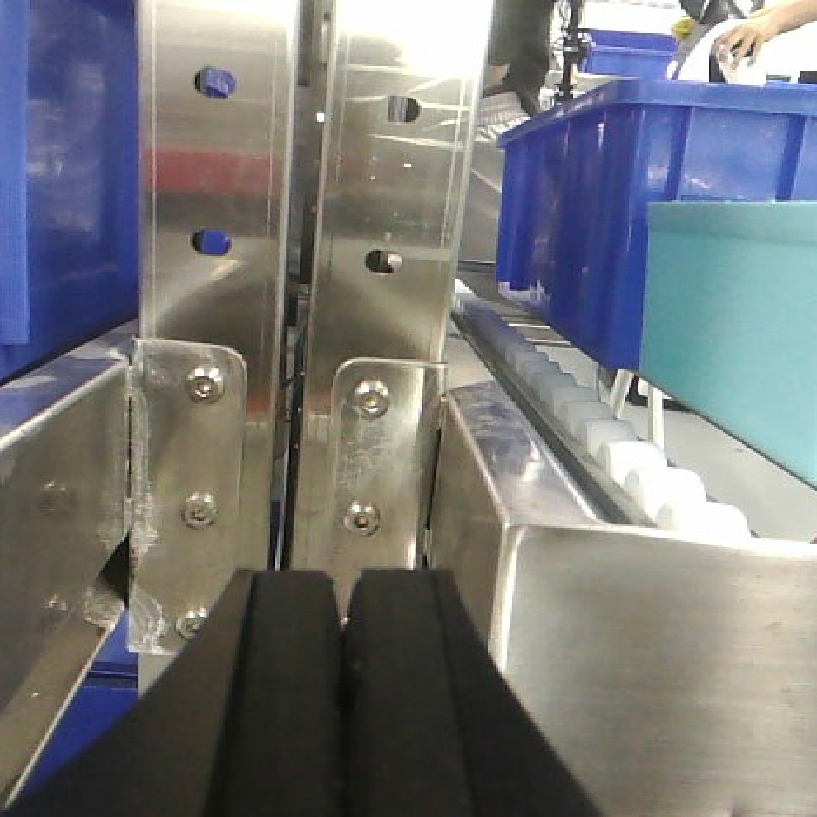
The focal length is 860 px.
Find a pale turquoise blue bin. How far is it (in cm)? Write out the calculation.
Position in the image: (774, 300)
Endpoints: (772, 204), (772, 459)
Size in pixels = 459 - 204 = 255 px
Real size ≈ 10.6 cm
Depth = focal length × real size / size in pixels = 860 × 10.6 / 255 = 35.7 cm
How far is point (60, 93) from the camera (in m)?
0.343
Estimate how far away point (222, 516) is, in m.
0.304
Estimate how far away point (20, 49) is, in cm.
29.1
